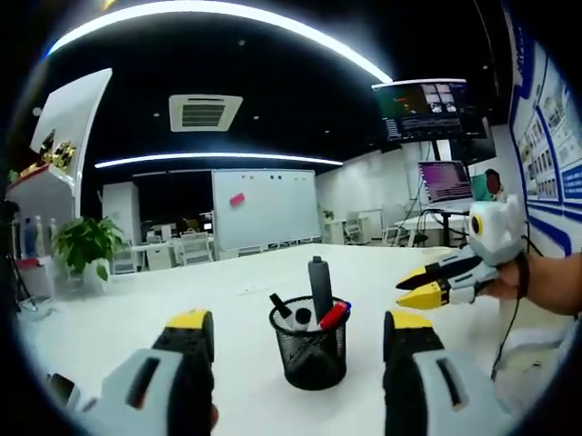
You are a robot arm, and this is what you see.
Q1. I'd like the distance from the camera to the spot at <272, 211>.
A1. 148 cm

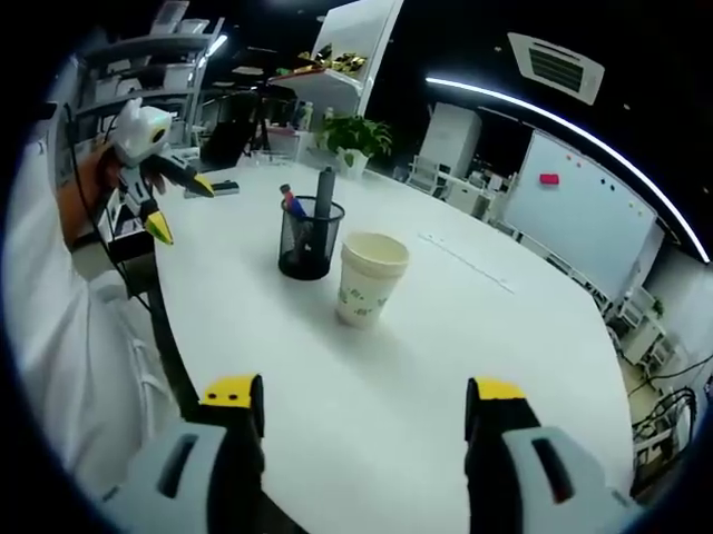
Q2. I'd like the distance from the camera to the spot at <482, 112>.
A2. 432 cm

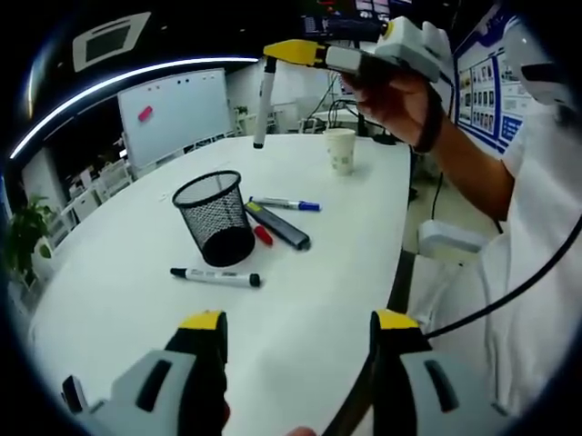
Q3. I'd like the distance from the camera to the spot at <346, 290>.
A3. 19 cm

